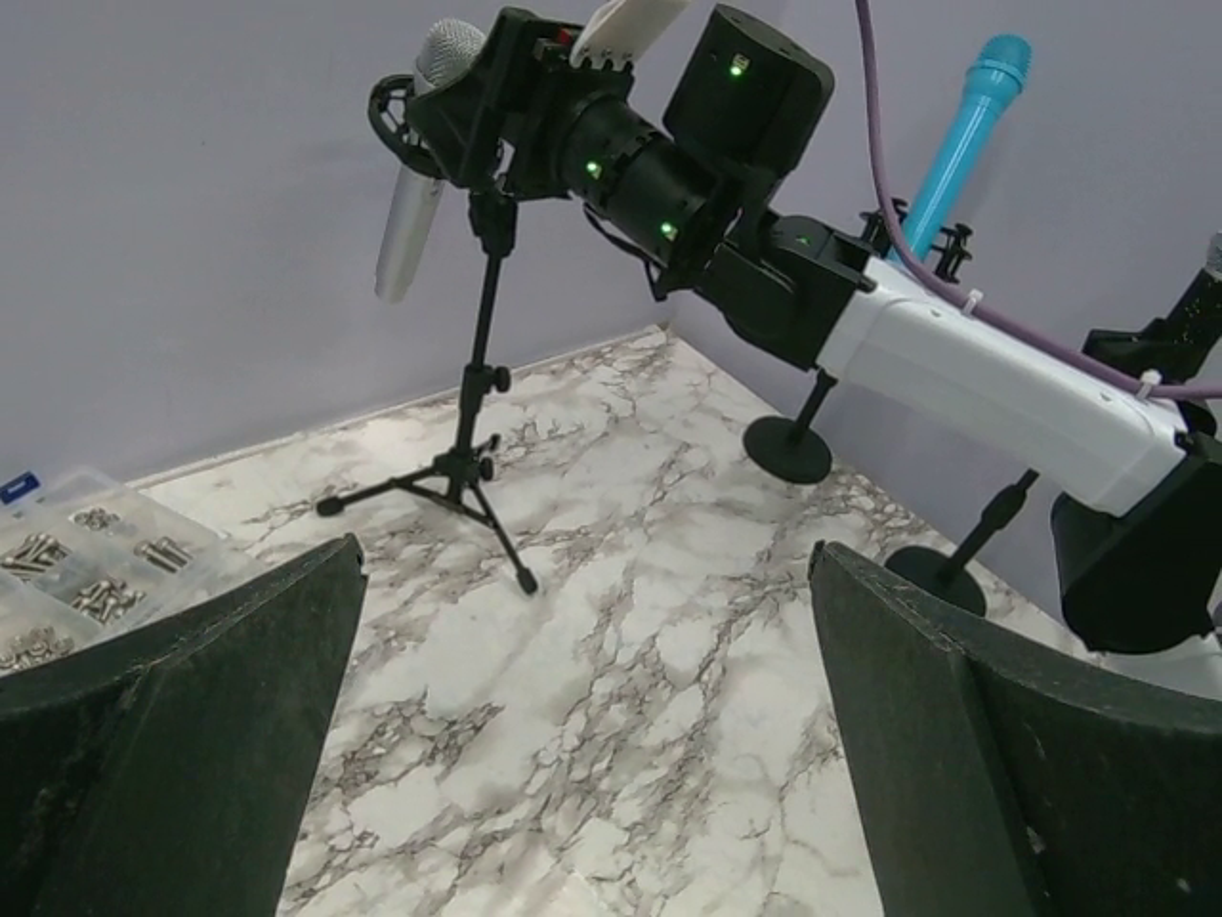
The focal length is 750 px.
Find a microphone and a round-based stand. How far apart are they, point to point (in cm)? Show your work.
Microphone: at (451, 46), depth ~ 46.0 cm
Round-based stand: at (919, 564), depth ~ 79.0 cm
Difference across the image ~ 55.8 cm
Depth difference = 79.0 - 46.0 = 33.0 cm
Total distance = sqrt(difference across the image**2 + depth difference**2) = sqrt(55.8**2 + 33.0**2) = 64.8 cm
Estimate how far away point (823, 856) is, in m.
0.532
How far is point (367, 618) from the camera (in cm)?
57.7
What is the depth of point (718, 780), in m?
0.554
